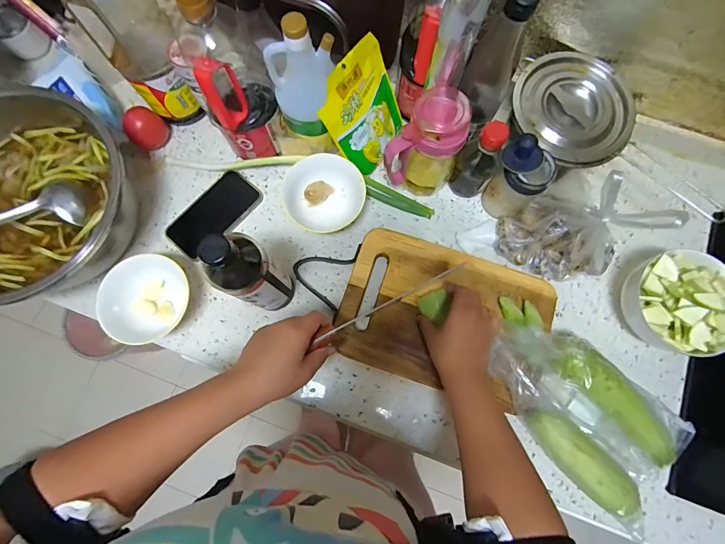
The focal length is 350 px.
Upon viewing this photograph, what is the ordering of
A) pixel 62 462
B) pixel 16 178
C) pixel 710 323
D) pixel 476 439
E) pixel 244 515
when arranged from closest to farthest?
1. pixel 244 515
2. pixel 62 462
3. pixel 476 439
4. pixel 710 323
5. pixel 16 178

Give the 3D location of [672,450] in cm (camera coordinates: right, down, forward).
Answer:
(41.2, 23.7, 45.8)

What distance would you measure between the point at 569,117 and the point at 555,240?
176 millimetres

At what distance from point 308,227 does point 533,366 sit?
0.393 meters

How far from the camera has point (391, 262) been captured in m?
0.527

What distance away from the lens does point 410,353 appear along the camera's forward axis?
19.94 inches

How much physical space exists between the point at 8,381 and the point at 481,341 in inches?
85.67

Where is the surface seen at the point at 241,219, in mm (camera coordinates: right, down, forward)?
(-193, -84, 552)

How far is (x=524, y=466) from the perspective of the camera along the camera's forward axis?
0.325m

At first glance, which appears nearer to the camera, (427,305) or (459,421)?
(459,421)

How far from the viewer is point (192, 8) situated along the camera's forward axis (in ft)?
1.142

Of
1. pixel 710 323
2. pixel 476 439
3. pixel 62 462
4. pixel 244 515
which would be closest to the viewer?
pixel 244 515

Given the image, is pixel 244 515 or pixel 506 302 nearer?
pixel 244 515

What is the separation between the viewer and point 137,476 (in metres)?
0.287

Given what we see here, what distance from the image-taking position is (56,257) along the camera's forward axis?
0.486 m

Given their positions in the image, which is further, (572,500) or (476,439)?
(572,500)

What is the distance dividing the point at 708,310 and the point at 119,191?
30.42 inches

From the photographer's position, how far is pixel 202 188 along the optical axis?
568 millimetres

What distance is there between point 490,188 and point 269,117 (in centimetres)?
34.1

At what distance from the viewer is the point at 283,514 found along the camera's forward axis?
248mm

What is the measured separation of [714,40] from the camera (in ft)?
1.413

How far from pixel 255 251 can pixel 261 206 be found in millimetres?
215

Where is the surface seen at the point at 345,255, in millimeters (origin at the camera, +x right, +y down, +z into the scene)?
(-27, -27, 546)
